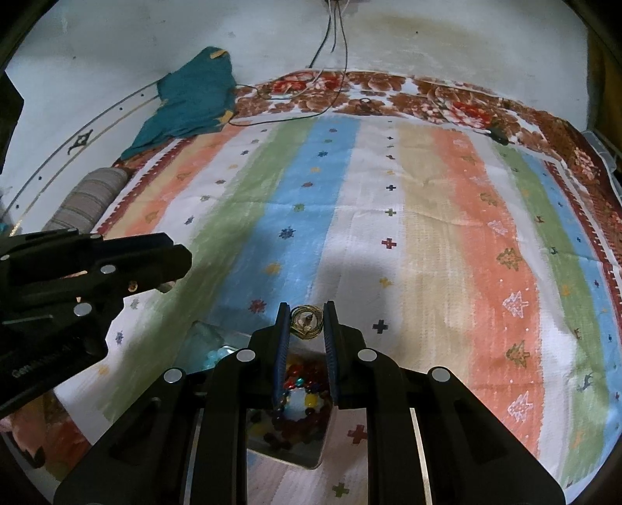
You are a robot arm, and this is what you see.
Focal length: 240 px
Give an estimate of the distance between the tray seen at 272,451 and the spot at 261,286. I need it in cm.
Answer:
Approximately 19.4 centimeters.
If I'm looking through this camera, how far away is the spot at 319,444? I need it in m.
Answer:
Approximately 0.165 meters.
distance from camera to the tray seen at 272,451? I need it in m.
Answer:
Approximately 0.165 meters.
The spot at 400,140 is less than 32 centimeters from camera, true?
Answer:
No.
